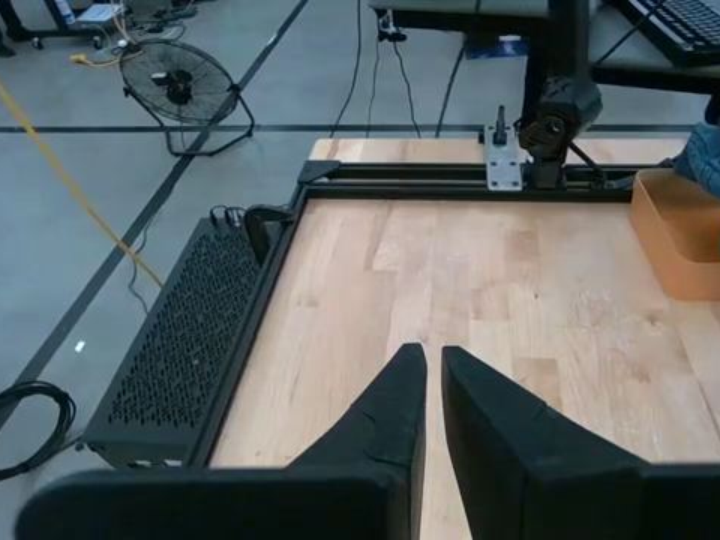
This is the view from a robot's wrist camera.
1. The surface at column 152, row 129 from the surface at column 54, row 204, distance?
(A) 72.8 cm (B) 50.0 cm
(A)
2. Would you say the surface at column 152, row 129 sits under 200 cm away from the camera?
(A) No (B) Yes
(A)
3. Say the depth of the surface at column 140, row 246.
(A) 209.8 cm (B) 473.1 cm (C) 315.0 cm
(A)
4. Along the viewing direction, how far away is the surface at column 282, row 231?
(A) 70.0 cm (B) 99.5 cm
(A)
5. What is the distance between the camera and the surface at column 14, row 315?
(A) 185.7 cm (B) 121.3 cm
(A)
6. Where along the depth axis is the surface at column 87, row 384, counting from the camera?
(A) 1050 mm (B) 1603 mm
(B)
